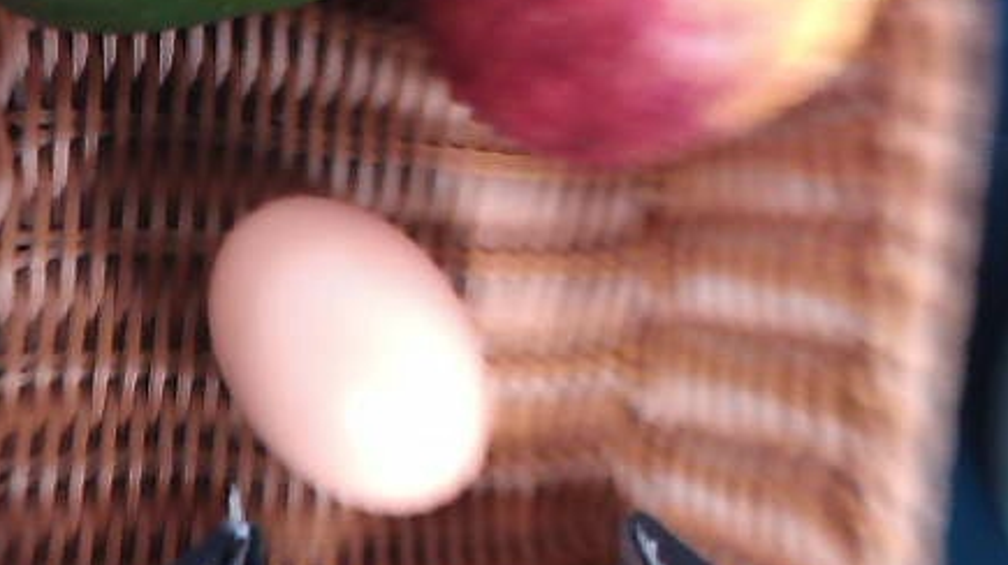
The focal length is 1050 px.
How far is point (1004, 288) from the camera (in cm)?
25.5
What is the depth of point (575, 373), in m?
0.225
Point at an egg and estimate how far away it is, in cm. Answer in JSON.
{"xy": [351, 357], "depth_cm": 17.4}
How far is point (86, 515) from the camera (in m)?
0.206
